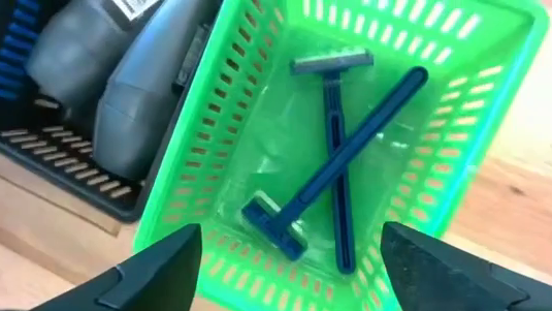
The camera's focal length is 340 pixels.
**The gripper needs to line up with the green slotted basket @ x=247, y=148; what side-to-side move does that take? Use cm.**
The side offset from the fingertips to the green slotted basket @ x=247, y=148 works out to 2.3 cm left.

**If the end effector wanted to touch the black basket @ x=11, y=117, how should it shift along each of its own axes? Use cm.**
Using the gripper's own axes, the move from the fingertips to the black basket @ x=11, y=117 is 15.2 cm left, 2.6 cm up and 8.9 cm forward.

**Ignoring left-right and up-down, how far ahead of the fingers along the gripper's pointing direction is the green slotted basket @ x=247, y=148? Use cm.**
The forward offset of the green slotted basket @ x=247, y=148 from the gripper's fingertips along the gripper's pointing direction is 9.2 cm.

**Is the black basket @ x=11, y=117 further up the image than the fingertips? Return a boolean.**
True.

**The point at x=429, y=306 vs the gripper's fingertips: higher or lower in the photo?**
In the photo, the point at x=429, y=306 appears lower than the gripper's fingertips.

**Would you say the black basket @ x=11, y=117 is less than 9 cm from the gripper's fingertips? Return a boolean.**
False

